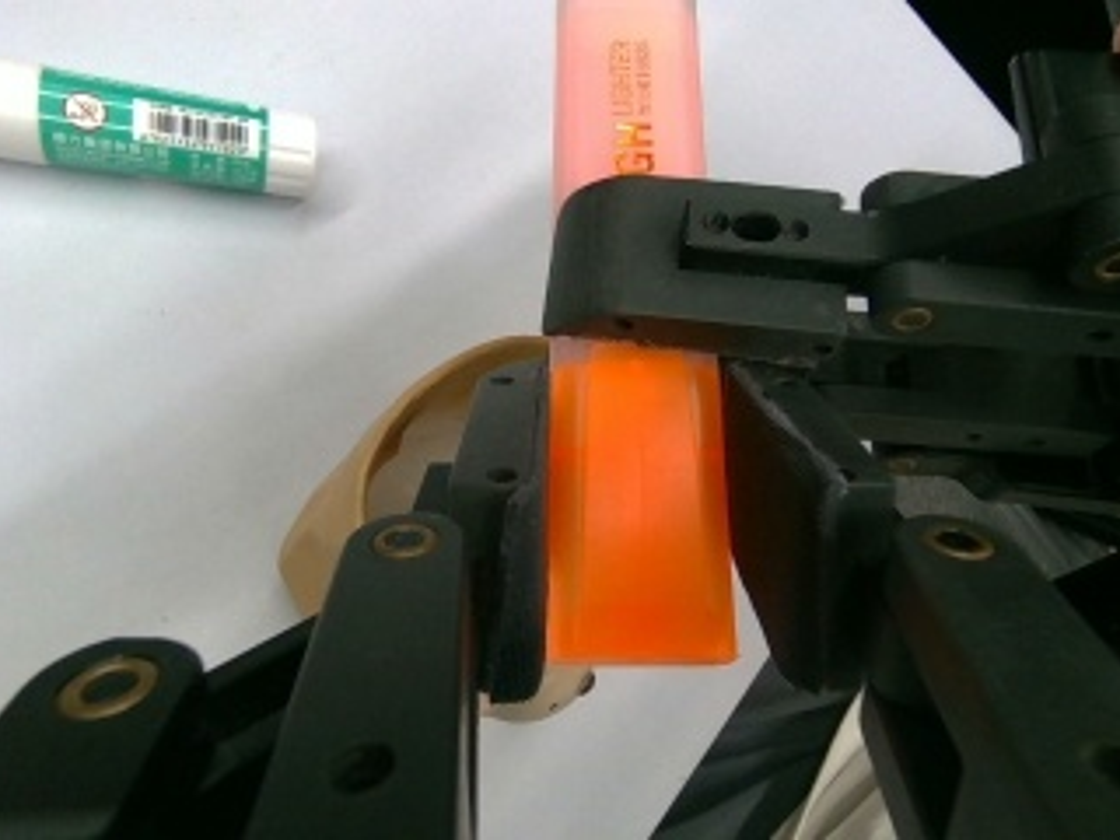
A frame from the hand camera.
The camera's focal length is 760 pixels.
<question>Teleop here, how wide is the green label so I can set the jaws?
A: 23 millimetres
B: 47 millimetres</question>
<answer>A: 23 millimetres</answer>
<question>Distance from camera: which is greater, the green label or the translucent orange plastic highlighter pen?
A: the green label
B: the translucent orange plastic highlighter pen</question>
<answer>A: the green label</answer>
